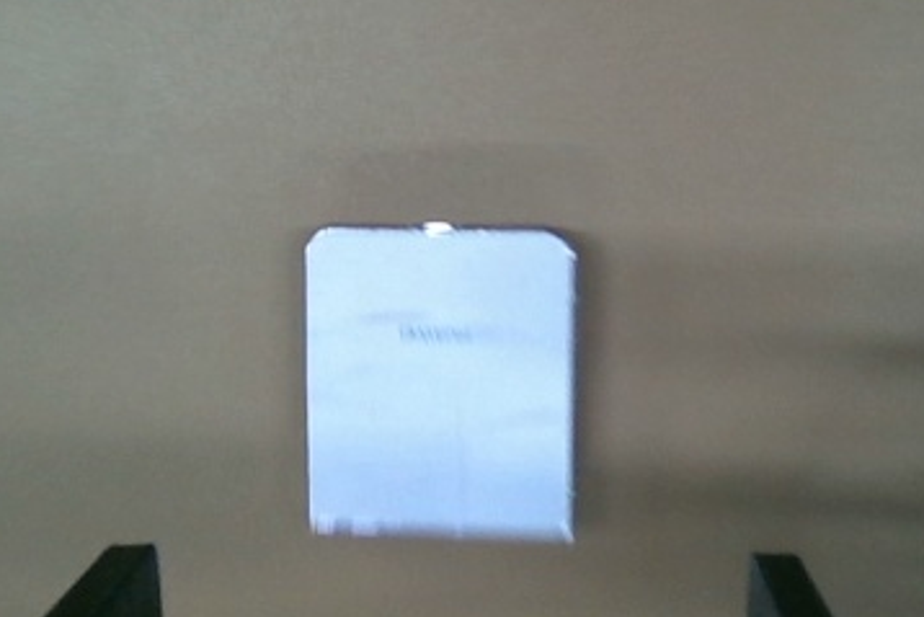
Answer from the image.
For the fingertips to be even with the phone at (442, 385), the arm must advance 11 cm.
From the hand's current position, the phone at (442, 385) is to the left.
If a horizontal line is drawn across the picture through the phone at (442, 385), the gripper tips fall below it.
